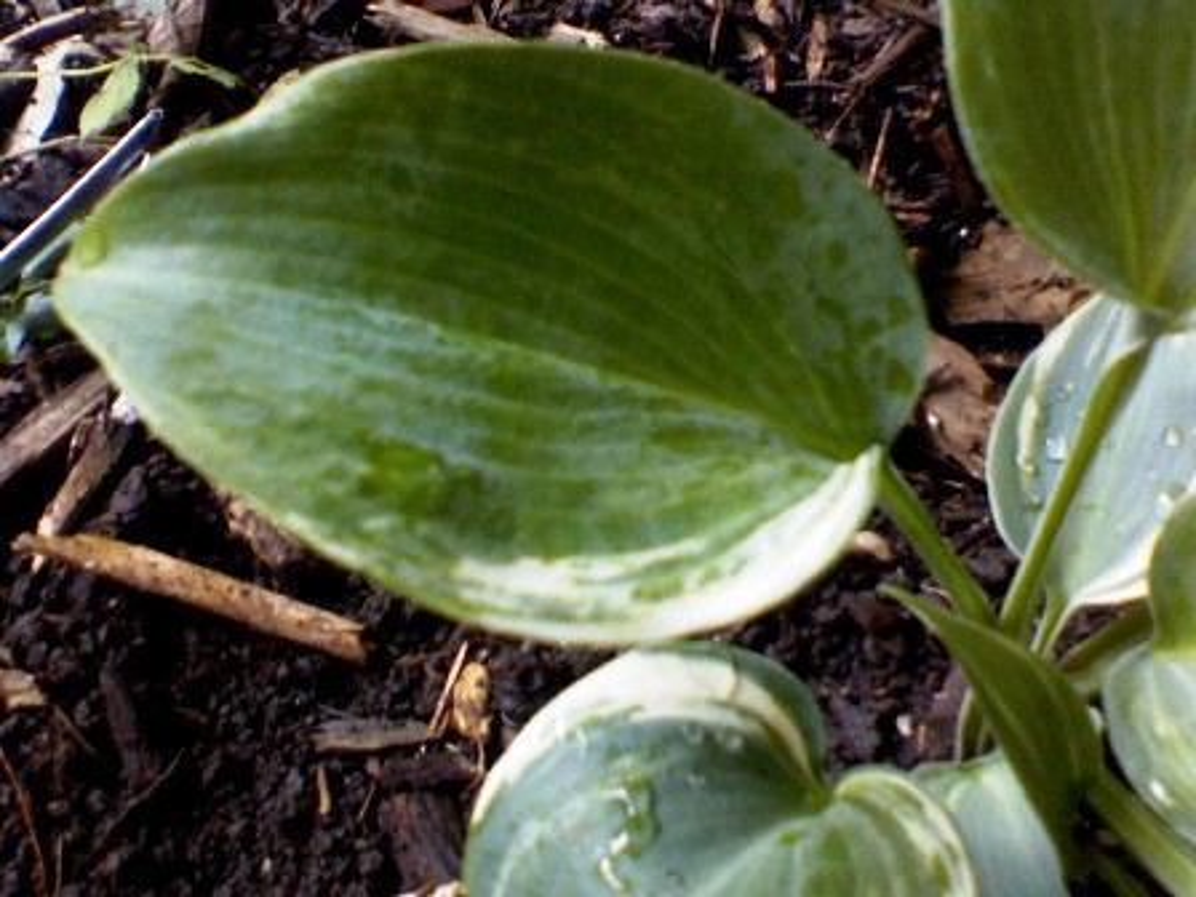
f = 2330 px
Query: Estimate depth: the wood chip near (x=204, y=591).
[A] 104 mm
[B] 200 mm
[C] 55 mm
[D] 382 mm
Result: D
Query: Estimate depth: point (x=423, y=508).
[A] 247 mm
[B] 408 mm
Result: A
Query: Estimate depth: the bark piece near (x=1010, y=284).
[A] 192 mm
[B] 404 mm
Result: B
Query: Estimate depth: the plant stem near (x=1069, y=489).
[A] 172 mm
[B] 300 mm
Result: B
